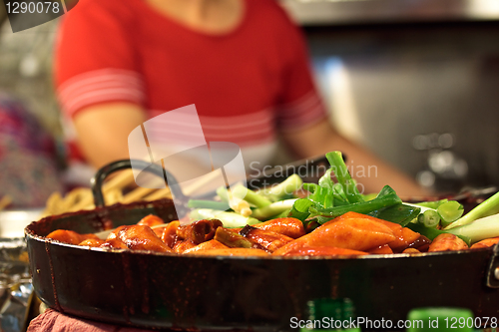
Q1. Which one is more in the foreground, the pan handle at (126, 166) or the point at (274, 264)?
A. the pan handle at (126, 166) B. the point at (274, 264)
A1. B.

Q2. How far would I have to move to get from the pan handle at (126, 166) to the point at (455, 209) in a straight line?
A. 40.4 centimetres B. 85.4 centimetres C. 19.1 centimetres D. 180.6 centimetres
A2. A.

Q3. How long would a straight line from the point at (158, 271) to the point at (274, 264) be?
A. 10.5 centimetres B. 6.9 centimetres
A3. A.

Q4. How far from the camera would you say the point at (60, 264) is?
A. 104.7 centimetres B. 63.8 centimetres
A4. B.

